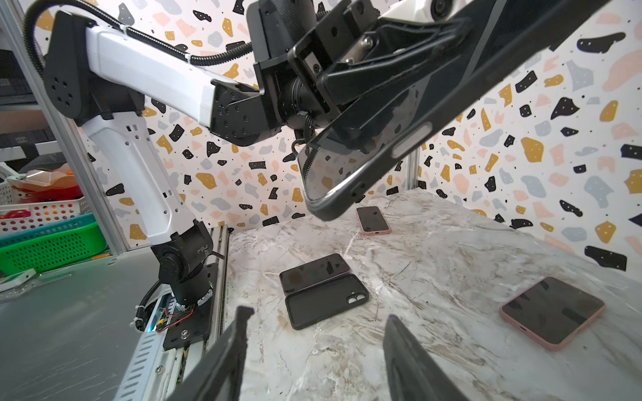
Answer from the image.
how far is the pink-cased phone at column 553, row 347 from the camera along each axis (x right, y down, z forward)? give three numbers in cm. (32.6, 19.1, 30.8)
